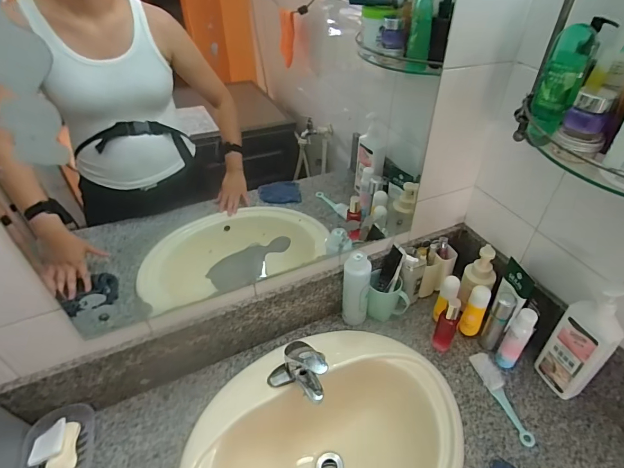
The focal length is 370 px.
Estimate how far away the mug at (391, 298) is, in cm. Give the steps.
Edges: (378, 269), (378, 321)
True size ~ 13.0 cm
Size in the image = 321 - 269 = 52 px
Depth = focal length * true size / size in the image = 370 * 13.0 / 52 = 92.5 cm
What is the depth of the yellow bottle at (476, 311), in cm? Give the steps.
Edges: (483, 285), (465, 336)
True size ~ 13.0 cm
Size in the image = sqrt((483 - 465)**2 + (336 - 285)**2) = 54 px
Depth = focal length * true size / size in the image = 370 * 13.0 / 54 = 89.1 cm
